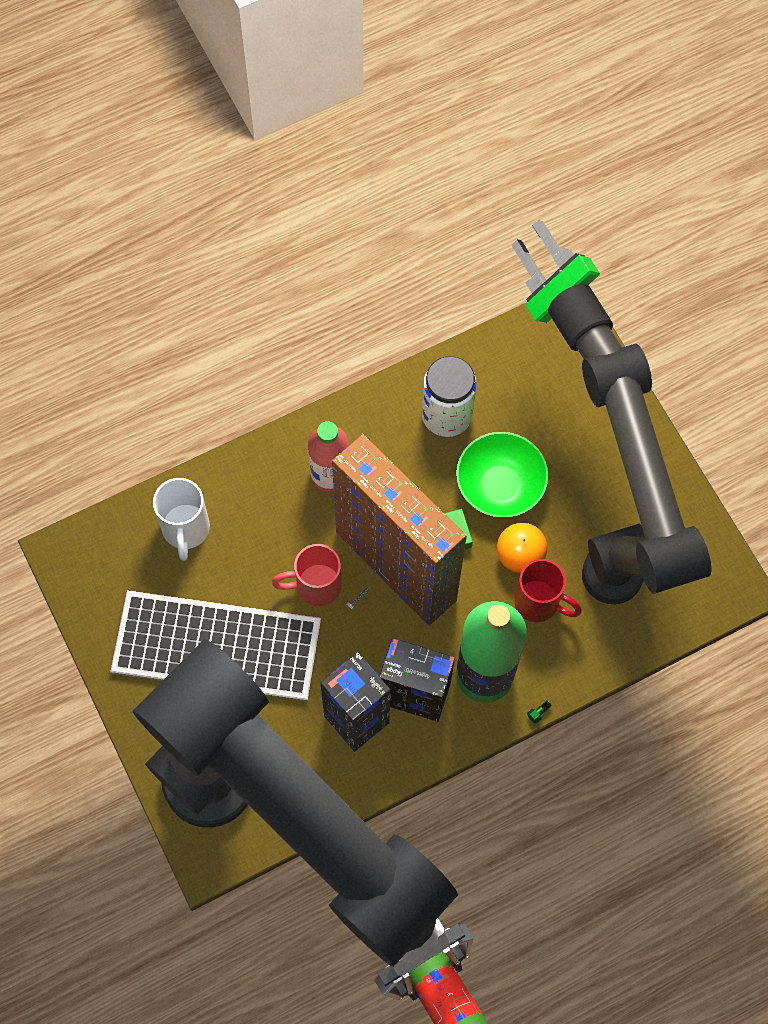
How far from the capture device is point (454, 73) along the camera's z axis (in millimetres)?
3854

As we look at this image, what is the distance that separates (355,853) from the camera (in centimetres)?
197.0

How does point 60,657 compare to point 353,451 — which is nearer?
point 353,451

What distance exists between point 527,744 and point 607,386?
1100mm

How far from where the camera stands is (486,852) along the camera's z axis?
3265 mm

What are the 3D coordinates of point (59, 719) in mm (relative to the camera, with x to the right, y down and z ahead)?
(-626, 400, 3348)

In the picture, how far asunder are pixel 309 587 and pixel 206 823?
1.232 feet

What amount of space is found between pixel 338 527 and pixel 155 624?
1.035ft

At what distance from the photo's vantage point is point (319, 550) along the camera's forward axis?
2.619 m

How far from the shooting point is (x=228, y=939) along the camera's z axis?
3208 mm

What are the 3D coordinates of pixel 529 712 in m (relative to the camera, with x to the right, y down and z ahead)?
(0.218, 0.300, 2.597)

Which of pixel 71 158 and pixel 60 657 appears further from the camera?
pixel 71 158

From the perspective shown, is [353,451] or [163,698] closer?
[163,698]

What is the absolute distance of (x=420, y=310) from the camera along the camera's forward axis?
11.986 feet

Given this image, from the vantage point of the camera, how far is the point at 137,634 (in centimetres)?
263.1

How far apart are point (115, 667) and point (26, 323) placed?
124.8 cm

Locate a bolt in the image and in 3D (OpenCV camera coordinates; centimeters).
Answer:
(538, 712), at (23.1, 30.0, 259.5)

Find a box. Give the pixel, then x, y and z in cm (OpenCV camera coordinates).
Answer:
(397, 529), at (1.9, 2.4, 240.2)

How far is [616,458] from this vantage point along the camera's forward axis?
2.753 m
